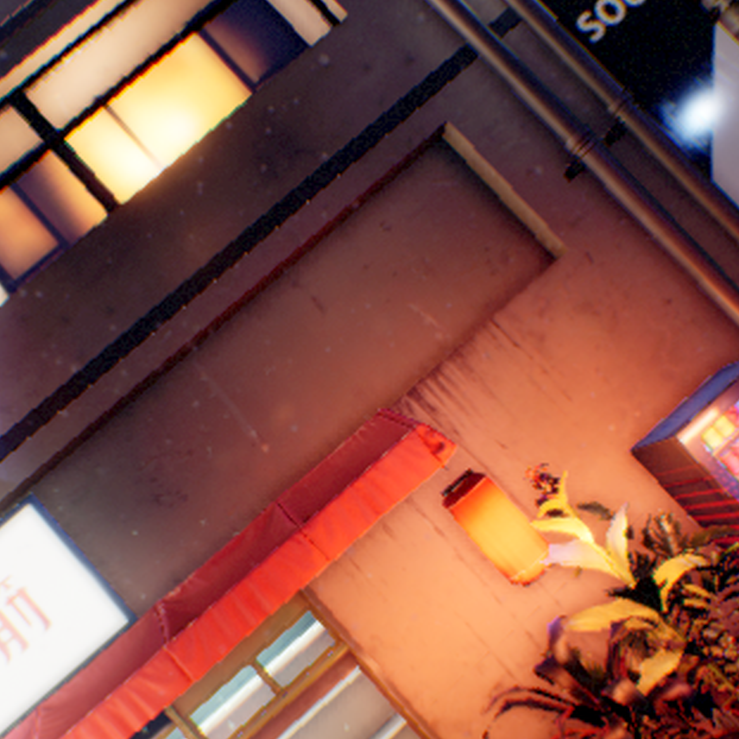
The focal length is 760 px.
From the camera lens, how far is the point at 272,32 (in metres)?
8.76

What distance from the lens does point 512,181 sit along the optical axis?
7380 millimetres

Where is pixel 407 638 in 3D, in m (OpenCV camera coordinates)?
(0.32, 2.33, 6.32)

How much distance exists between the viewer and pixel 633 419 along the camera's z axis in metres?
6.91

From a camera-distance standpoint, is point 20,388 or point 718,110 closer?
point 20,388

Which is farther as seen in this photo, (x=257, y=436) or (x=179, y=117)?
(x=179, y=117)

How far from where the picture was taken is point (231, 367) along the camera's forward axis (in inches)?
279

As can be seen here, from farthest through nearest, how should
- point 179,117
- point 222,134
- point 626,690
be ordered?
point 179,117, point 222,134, point 626,690

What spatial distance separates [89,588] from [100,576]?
0.49 ft

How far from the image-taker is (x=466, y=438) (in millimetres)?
6779

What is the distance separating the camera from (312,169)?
23.9 feet

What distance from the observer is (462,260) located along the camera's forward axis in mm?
7474

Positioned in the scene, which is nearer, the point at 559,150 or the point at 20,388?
the point at 20,388

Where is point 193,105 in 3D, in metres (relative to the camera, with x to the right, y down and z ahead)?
(-1.90, -2.73, 8.50)

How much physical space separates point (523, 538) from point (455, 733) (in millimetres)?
1858

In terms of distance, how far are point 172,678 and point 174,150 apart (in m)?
5.54

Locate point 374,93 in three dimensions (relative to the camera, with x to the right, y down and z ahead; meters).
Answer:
(0.01, -2.46, 7.50)

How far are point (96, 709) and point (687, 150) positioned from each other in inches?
269

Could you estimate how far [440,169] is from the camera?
7.68 metres

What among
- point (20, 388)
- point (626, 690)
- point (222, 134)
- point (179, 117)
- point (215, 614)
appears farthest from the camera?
point (179, 117)

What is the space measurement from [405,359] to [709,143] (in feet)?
10.7

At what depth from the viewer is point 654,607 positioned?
17.9ft

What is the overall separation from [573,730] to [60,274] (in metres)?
5.74
